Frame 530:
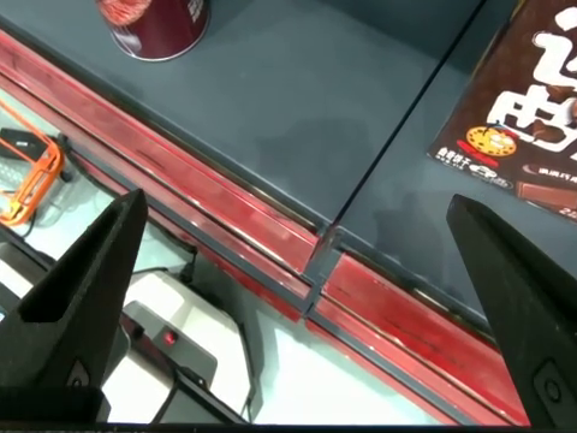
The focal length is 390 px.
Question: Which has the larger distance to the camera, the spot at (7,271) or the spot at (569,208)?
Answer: The spot at (7,271) is more distant.

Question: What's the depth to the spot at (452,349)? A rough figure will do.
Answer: Estimated at 22 centimetres.

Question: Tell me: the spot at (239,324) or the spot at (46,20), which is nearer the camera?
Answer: the spot at (46,20)

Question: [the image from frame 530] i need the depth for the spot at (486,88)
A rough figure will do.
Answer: I'd say 18 centimetres.

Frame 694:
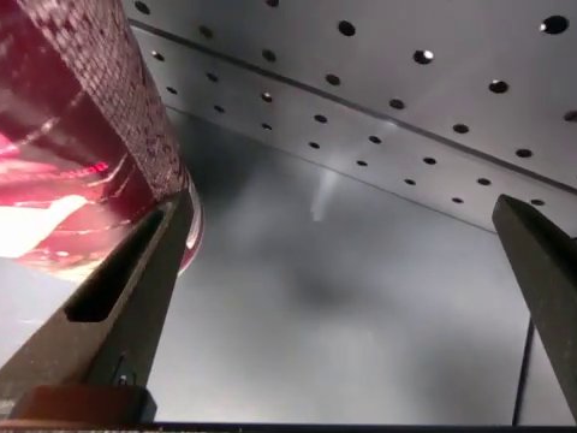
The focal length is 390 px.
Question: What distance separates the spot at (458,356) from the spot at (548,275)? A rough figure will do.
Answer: That's roughly 11 centimetres.

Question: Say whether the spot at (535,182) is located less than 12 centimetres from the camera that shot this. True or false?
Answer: False

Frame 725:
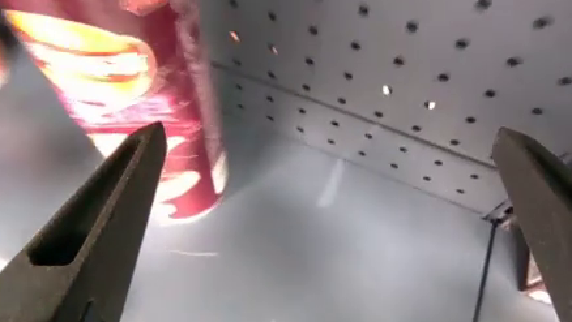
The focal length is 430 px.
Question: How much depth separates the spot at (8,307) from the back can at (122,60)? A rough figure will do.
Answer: By about 9 centimetres.

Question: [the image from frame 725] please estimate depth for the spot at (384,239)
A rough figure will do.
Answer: It's 30 centimetres away.

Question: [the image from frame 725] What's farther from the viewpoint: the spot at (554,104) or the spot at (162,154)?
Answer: The spot at (554,104) is deeper.

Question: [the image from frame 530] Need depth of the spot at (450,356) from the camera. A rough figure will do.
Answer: The camera is 22 centimetres from the spot at (450,356).

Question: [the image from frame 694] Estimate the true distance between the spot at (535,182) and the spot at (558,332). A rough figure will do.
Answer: Straight line: 8 centimetres.

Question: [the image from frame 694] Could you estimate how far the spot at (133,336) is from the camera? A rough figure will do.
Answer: About 9 centimetres.

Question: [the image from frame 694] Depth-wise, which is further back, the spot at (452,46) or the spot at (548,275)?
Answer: The spot at (452,46) is the farther one.

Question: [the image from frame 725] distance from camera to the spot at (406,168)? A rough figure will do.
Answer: Depth: 30 centimetres.

